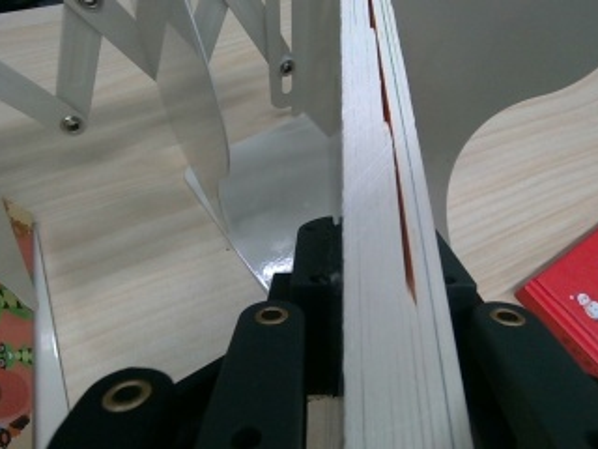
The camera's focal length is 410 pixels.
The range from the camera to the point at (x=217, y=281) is 19.7 cm.
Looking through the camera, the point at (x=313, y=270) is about 8.8 cm away.
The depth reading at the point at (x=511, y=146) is 25.2 cm.
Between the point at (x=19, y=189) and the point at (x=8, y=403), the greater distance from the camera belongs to the point at (x=19, y=189).
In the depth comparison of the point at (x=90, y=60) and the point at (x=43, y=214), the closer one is the point at (x=90, y=60).
